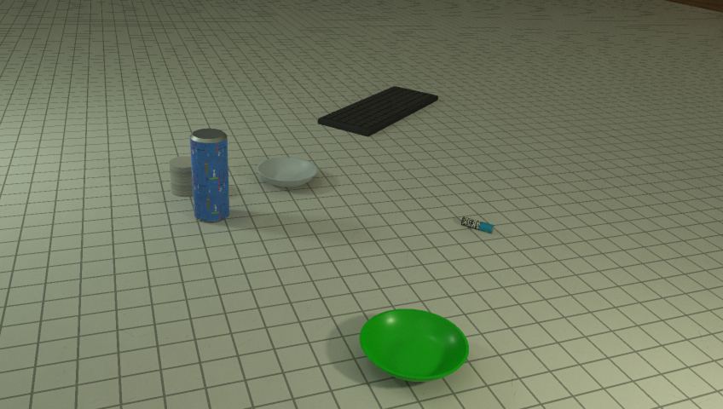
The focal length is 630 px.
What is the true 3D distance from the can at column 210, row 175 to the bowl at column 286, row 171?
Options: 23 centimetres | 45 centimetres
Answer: 23 centimetres
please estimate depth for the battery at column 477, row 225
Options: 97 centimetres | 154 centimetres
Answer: 97 centimetres
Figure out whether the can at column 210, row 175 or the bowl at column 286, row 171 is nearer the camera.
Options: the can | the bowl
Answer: the can
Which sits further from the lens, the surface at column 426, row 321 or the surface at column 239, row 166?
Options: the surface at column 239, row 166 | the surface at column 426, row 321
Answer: the surface at column 239, row 166
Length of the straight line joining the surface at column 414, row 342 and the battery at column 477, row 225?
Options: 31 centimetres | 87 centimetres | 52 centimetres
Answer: 31 centimetres
